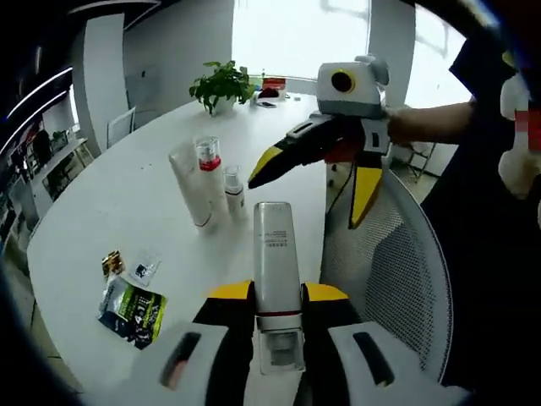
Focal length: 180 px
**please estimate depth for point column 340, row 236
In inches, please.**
13.3

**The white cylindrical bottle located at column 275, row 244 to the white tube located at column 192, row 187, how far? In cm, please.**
20.0

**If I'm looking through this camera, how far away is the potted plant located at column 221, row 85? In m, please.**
0.787

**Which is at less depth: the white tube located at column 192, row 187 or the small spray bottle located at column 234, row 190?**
white tube

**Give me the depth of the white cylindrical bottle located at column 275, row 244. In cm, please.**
11.3

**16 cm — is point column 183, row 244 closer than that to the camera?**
nope

